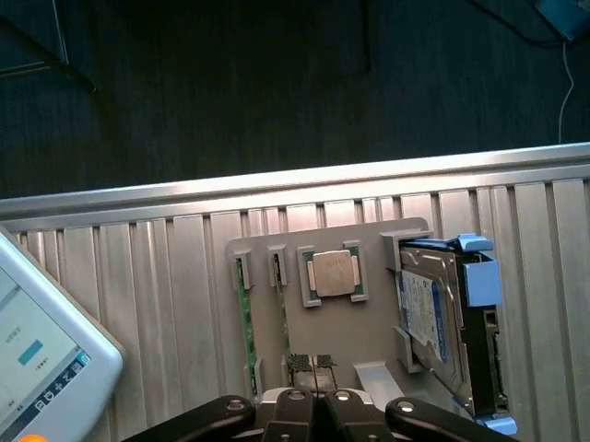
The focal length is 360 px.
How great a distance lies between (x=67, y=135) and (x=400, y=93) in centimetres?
117.8

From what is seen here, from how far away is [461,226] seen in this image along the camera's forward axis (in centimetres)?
37.7

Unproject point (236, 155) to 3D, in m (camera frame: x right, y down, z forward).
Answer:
(-0.199, -0.242, 1.252)

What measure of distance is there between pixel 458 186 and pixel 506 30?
4.160 ft

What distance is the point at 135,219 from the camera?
38.5 centimetres

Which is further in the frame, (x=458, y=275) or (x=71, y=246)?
(x=71, y=246)

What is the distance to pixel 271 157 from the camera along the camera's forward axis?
1251mm

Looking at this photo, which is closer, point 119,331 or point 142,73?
point 119,331

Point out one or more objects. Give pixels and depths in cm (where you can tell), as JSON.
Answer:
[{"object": "ribbed aluminium table", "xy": [138, 277], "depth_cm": 38.5}, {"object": "long rail", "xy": [277, 183], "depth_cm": 38.2}, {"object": "thin pale cable", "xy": [572, 84]}]

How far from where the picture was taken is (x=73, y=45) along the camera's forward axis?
1.287 meters

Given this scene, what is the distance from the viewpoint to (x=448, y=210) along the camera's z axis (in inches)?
14.89

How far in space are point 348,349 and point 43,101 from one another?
142.8 centimetres

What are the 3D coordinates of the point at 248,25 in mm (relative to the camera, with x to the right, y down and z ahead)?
(-163, -713, 1283)

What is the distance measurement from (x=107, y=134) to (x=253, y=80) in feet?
1.788

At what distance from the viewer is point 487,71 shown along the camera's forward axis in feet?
4.177

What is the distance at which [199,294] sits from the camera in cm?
38.1

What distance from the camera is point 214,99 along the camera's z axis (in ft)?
4.152

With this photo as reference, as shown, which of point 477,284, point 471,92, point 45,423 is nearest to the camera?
point 477,284
